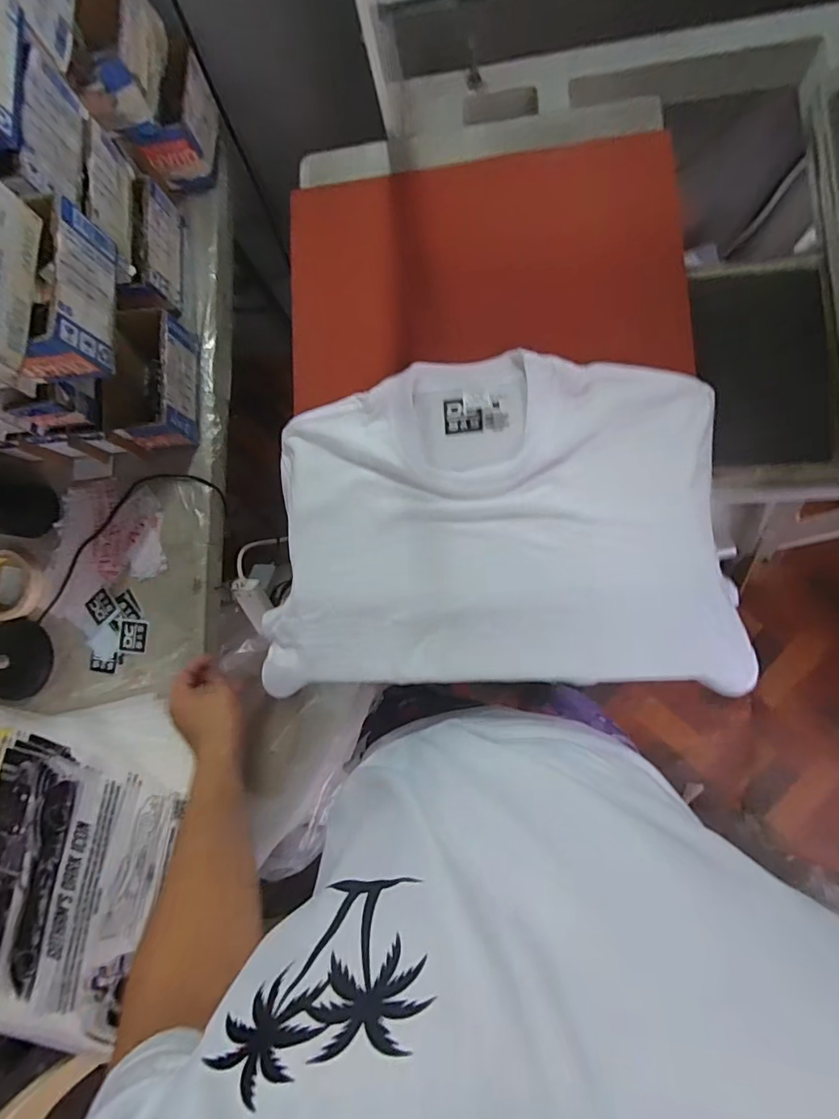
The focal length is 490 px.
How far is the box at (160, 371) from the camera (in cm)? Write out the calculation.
Edges: (156, 311), (153, 451)
Physical size ≈ 18.9 cm
Size in pixels = √((156 - 153)² + (451 - 311)²) = 140 px
Distance from the camera = focal length × physical size / size in pixels = 490 × 18.9 / 140 = 66.2 cm
